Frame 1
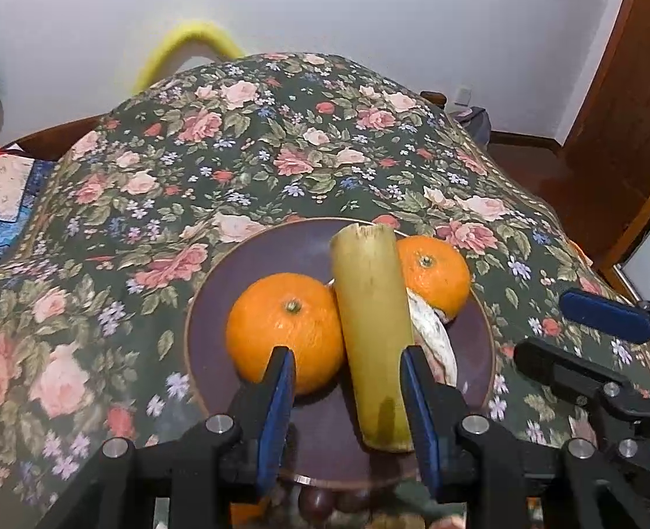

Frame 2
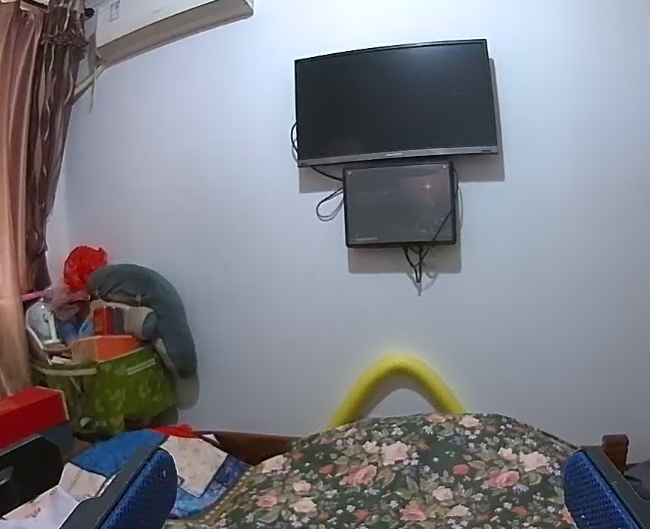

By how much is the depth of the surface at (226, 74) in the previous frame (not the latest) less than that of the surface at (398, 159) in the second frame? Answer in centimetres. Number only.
112.3
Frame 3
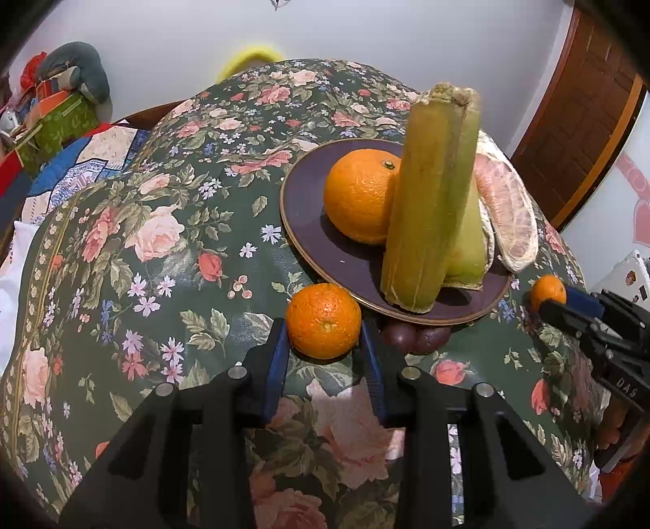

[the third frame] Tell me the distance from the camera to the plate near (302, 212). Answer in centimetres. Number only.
16.6
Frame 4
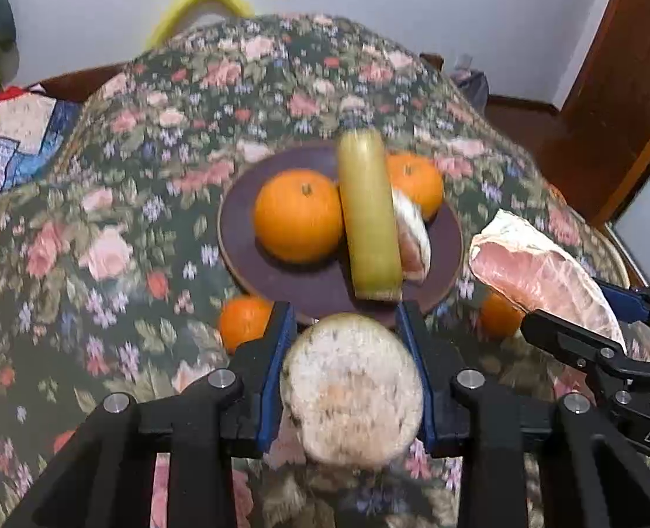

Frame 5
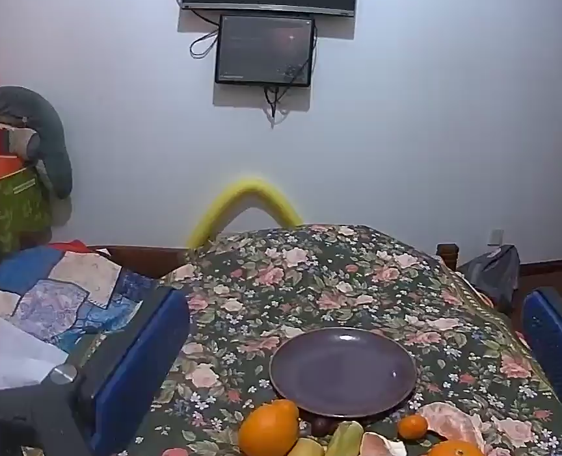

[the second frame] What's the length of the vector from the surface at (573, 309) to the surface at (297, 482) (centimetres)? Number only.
120.2
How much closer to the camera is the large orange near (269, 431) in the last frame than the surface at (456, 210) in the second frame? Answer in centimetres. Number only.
117.2
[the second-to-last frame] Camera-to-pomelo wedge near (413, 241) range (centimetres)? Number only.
24.6
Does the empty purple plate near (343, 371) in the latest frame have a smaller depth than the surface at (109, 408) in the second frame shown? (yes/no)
yes
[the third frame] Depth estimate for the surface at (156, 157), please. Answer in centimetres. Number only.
29.4
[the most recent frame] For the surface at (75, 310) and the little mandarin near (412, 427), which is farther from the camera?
surface at (75, 310)
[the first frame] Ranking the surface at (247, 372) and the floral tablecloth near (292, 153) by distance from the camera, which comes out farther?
floral tablecloth near (292, 153)
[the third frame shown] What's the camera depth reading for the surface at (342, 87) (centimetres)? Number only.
40.5
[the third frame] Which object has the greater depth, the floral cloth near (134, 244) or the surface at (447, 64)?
surface at (447, 64)
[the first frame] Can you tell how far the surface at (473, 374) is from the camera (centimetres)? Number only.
20.0
